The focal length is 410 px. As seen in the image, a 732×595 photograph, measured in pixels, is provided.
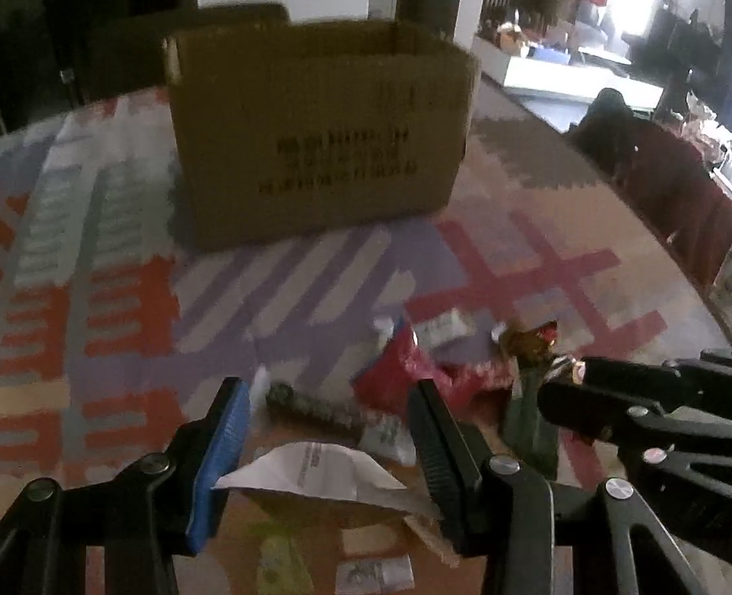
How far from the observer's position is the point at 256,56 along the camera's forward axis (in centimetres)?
32.4

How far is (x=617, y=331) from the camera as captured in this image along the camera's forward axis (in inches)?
12.59

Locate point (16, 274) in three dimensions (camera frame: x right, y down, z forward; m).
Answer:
(-0.330, -0.020, 0.278)

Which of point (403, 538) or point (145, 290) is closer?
point (403, 538)

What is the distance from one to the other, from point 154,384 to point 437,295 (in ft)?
0.730

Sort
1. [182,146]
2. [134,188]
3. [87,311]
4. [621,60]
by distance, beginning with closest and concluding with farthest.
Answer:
[182,146]
[87,311]
[134,188]
[621,60]

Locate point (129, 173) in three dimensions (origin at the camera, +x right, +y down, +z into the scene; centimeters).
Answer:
(-26.1, -13.8, 38.0)

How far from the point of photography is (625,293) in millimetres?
350

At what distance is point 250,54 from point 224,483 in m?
0.367

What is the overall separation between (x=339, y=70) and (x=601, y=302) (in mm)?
303

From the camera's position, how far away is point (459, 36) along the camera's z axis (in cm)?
230.1

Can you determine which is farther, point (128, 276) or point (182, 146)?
point (128, 276)

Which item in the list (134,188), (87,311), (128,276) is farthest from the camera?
(134,188)

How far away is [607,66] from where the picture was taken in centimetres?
231.9

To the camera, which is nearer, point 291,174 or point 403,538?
point 403,538

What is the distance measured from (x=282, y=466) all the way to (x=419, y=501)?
3.4cm

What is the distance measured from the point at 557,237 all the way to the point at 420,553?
324 millimetres

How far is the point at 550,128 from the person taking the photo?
556mm

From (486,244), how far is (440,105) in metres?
0.138

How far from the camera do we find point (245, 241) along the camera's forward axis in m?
0.320

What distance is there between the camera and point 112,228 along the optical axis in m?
0.327

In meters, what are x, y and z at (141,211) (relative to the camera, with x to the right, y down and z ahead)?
(-0.217, -0.084, 0.344)

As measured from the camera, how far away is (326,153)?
282 mm
